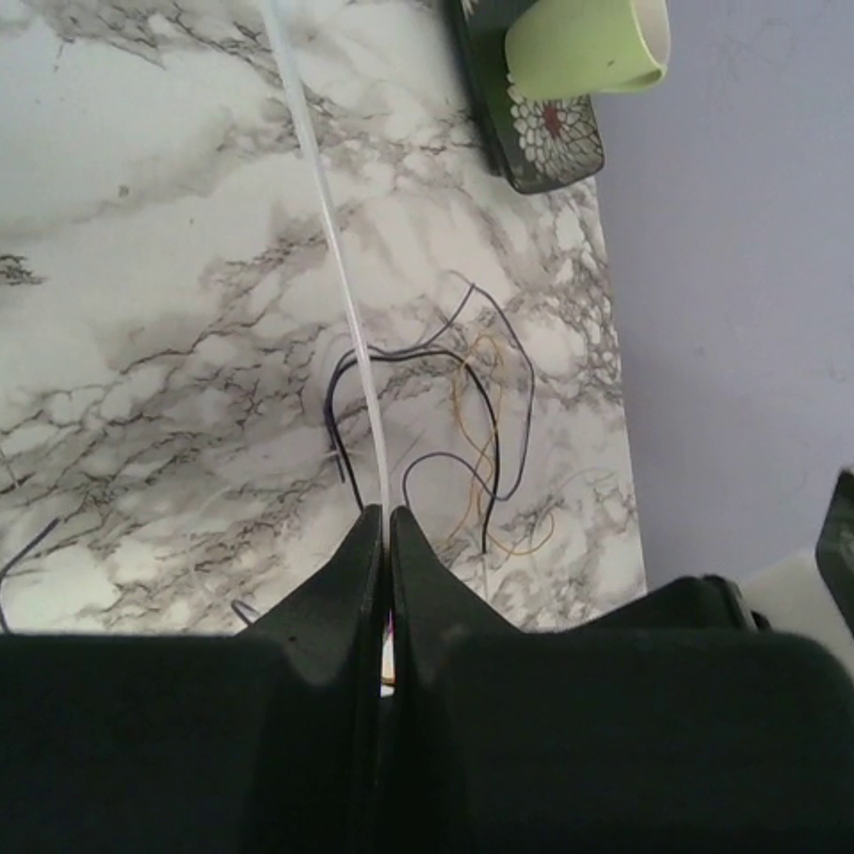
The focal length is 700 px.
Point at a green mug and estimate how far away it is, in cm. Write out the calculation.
Location: (568, 48)
Edge pixels: (506, 49), (668, 49)
Apparent span = 668 − 506 = 162 px
Real span ≈ 12.1 cm
Distance = focal length × real span / apparent span = 700 × 12.1 / 162 = 52.3 cm
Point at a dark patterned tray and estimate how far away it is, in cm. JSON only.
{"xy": [545, 143], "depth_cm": 58.1}
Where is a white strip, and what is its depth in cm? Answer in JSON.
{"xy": [292, 84], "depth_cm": 36.2}
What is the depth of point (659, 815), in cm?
2.9
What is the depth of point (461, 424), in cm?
47.0
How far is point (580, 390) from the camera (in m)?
0.621
